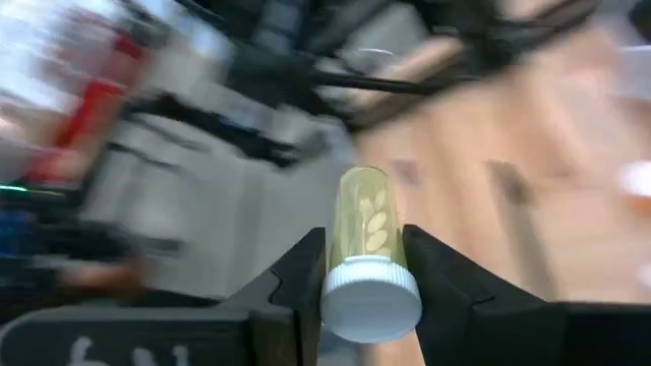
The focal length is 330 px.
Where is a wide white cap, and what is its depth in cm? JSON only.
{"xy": [371, 308], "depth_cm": 8.3}
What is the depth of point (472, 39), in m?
0.638
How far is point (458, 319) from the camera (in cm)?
6.7
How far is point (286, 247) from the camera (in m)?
2.221
